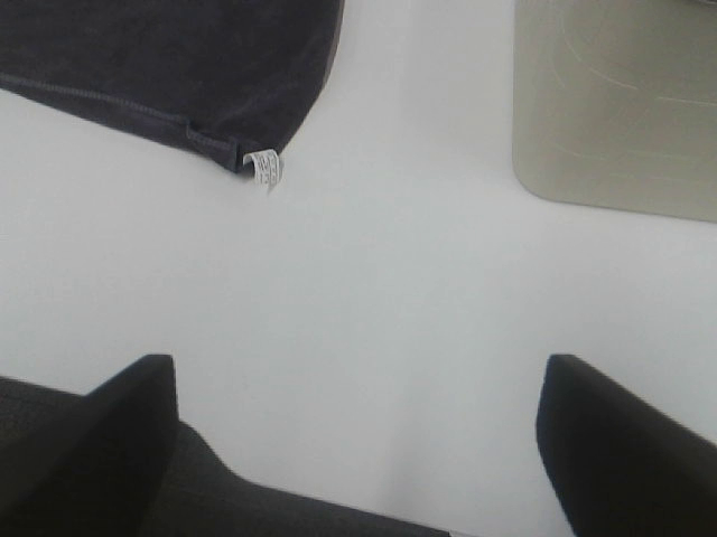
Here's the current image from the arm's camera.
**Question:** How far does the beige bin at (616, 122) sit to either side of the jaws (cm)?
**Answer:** right by 14.8 centimeters

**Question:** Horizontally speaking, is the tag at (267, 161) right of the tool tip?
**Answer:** no

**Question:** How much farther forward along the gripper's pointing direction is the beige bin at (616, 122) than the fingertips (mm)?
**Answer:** 214 millimeters

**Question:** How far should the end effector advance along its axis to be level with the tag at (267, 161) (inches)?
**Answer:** 11.6 inches

